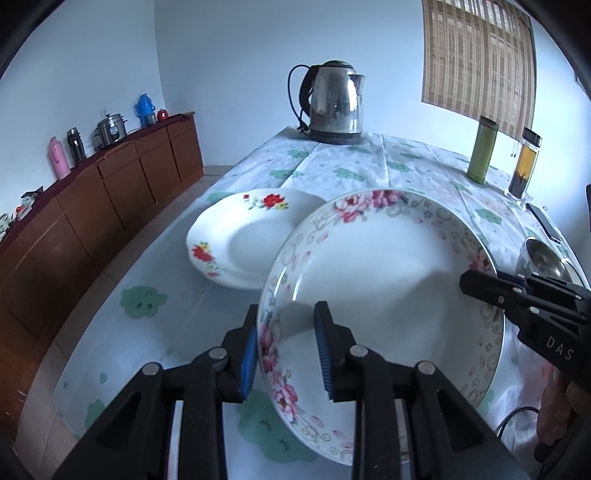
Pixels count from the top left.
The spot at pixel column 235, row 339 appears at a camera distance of 8.9 centimeters.
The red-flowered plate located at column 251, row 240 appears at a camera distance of 27.0 centimeters.
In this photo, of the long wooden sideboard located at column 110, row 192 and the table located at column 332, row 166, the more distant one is the long wooden sideboard.
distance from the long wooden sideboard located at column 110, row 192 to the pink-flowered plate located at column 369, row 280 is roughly 189.1 centimeters
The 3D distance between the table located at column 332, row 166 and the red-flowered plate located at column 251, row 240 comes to 27.2 centimeters.
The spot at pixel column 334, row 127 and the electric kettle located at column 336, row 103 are 7.1 centimeters apart.
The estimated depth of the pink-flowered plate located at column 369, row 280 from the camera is 13.9 centimeters.
